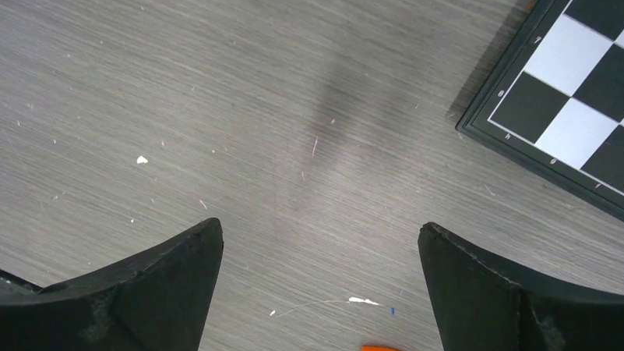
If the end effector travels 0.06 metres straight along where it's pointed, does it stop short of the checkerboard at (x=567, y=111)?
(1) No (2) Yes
2
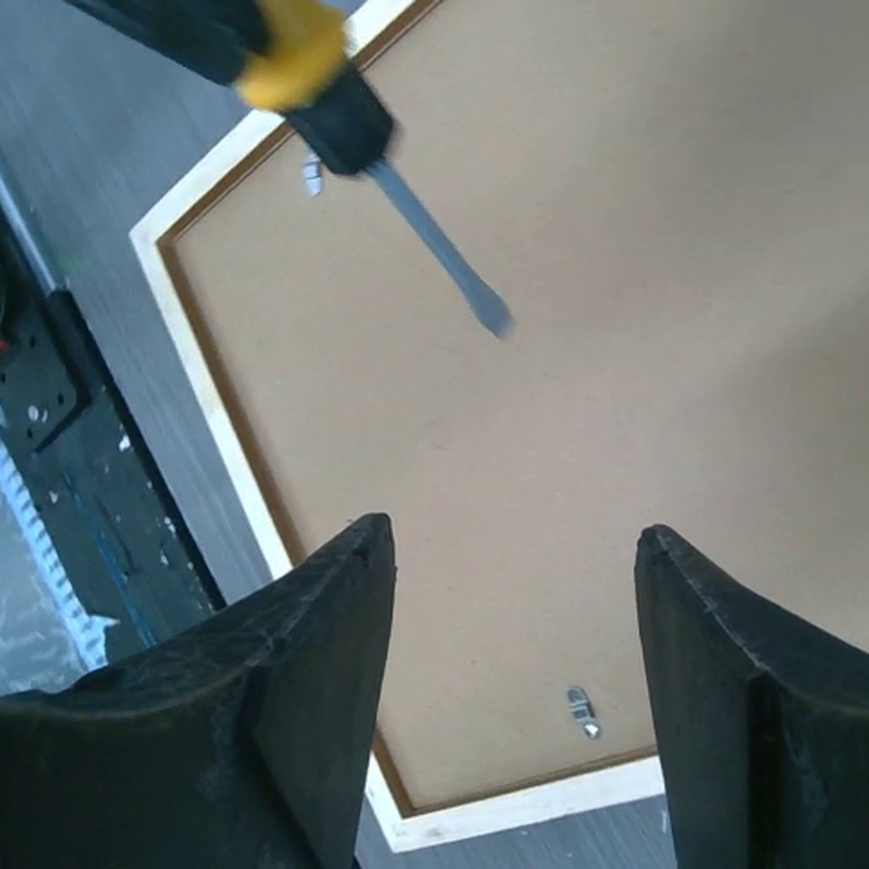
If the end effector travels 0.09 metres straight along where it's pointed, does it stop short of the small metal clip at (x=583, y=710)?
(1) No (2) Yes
1
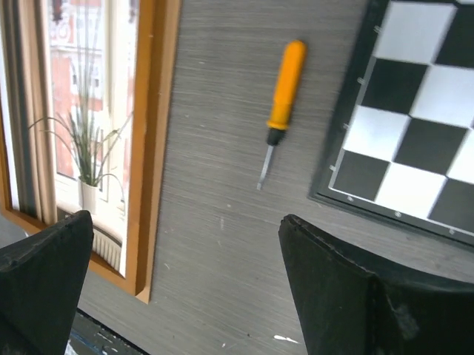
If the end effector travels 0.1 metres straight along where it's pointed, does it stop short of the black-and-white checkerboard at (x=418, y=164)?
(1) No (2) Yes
1
